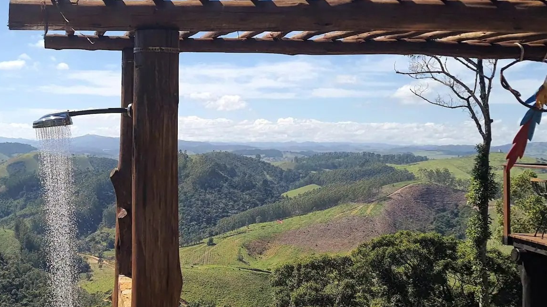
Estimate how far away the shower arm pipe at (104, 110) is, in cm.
286.7
